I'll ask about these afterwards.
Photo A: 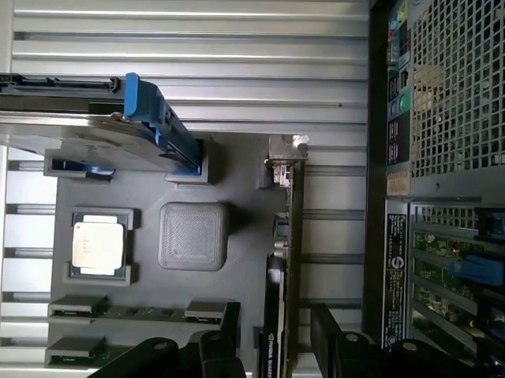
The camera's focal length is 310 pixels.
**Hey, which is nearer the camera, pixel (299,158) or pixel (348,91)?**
Pixel (299,158)

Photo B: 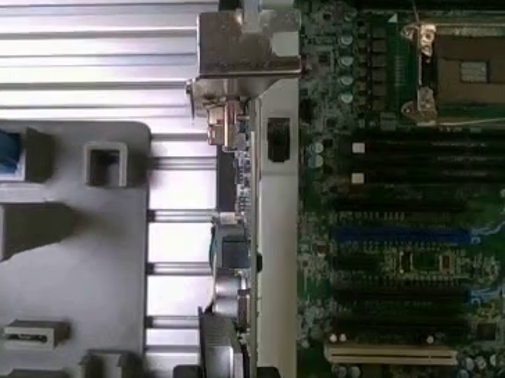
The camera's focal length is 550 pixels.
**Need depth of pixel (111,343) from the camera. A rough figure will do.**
Around 39 cm

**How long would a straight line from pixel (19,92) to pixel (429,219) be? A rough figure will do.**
Around 32 cm

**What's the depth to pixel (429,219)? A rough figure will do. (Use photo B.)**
Around 40 cm

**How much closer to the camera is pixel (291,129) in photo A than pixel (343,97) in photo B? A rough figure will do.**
11 cm

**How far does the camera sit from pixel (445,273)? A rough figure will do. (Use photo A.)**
Around 25 cm

